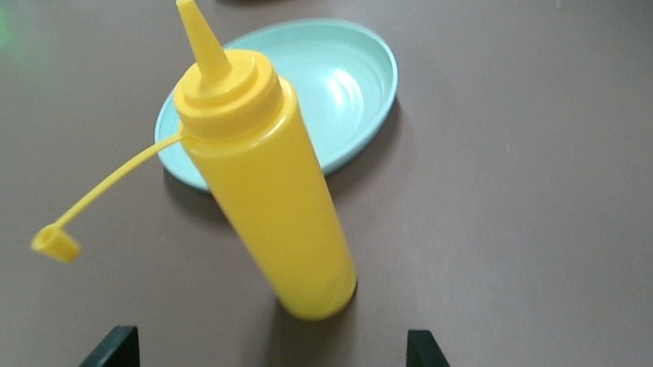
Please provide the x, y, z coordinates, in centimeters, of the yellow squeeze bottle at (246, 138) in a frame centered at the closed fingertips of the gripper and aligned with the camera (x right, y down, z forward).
(-1.0, -7.1, -0.8)
